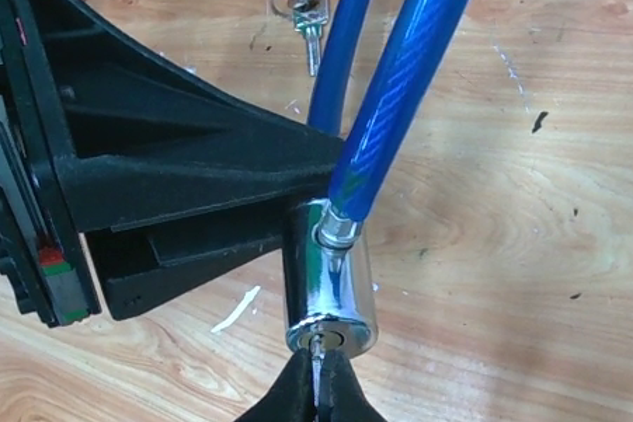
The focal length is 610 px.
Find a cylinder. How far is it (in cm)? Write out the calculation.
Position in the image: (326, 272)
Endpoints: (285, 281), (370, 277)
Size in the image = sqrt((370 - 285)**2 + (281 - 277)**2) = 85 px
Real size ~ 2.3 cm
Depth = focal length * real size / size in the image = 610 * 2.3 / 85 = 16.5 cm
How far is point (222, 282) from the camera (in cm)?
29.4
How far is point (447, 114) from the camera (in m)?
0.251
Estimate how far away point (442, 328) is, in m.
0.238
